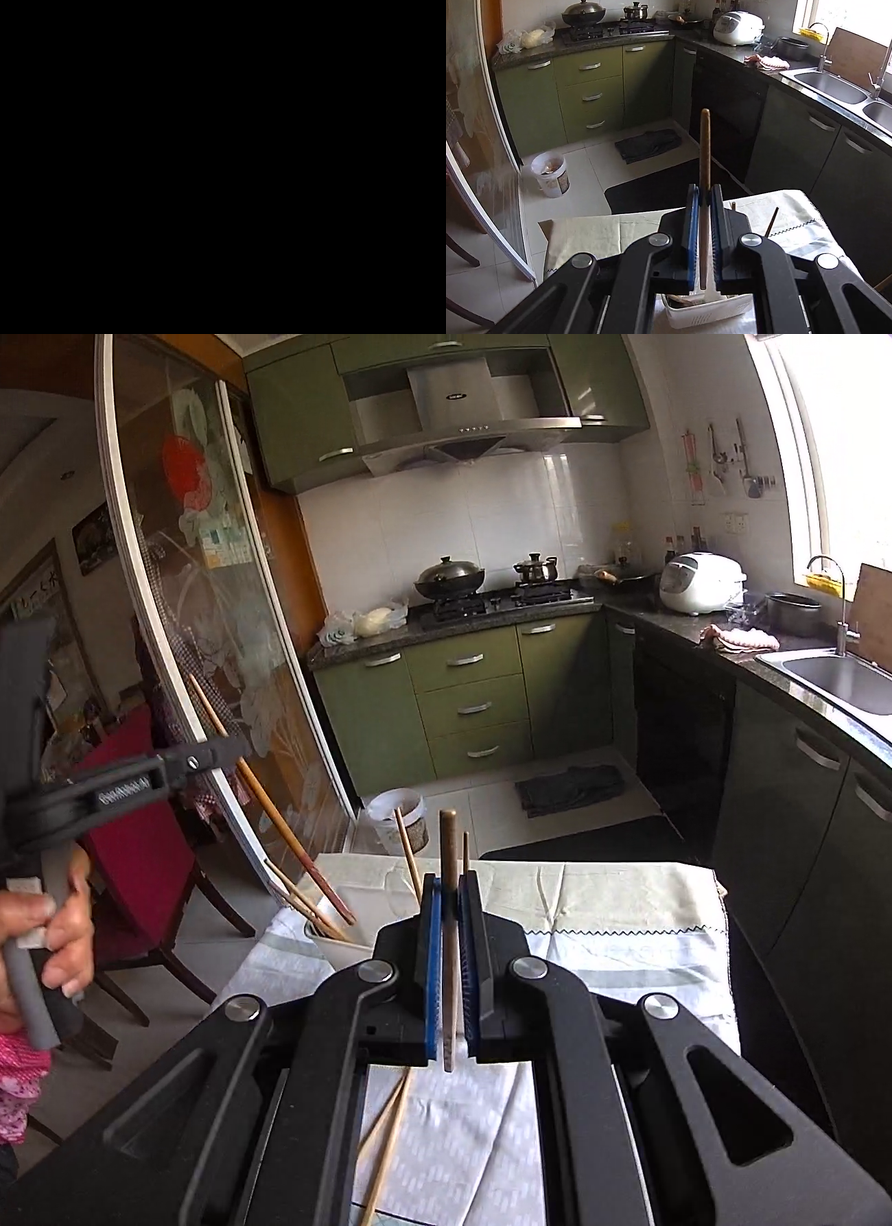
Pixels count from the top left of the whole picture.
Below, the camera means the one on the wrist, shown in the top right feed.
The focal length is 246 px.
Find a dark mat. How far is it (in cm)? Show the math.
Pixel: (647, 145)
Endpoints: (619, 155), (678, 134)
Size in the image = sqrt((678 - 619)^2 + (155 - 134)^2) = 63 px
Real size ≈ 48.1 cm
Depth = focal length * real size / size in the image = 246 * 48.1 / 63 = 187.8 cm
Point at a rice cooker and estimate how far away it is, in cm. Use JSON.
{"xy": [739, 27], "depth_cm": 139.8}
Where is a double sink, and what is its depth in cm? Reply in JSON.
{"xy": [861, 96], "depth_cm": 106.3}
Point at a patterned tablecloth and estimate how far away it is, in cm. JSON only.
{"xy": [593, 234], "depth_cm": 42.4}
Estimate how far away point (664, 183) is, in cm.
152.6
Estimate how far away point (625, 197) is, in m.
1.40
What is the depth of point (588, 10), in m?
1.36
